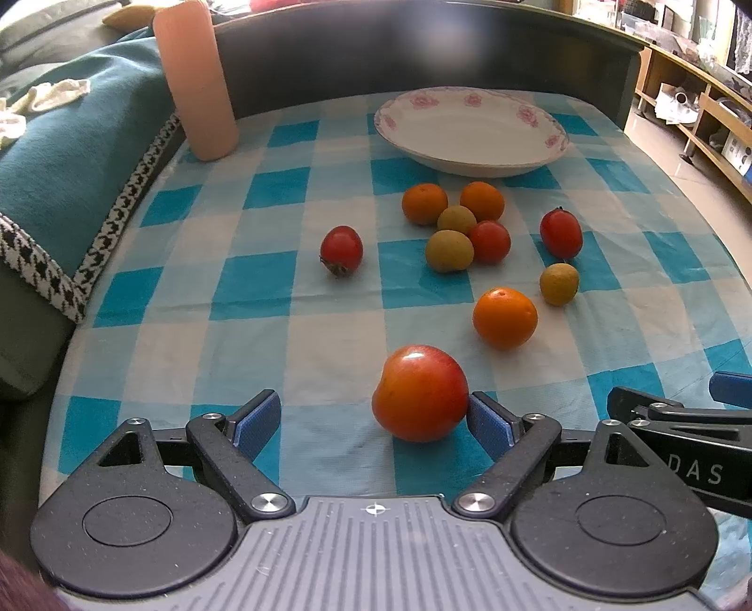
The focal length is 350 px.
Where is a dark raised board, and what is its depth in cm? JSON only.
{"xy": [423, 52], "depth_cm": 33.9}
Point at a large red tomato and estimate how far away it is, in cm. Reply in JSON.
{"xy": [421, 393], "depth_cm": 12.9}
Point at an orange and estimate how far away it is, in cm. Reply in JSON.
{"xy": [504, 317], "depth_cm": 17.0}
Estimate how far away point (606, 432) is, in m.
0.08
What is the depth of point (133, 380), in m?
0.19
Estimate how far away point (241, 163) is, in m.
0.32
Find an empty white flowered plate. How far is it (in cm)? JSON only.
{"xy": [470, 129], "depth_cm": 31.5}
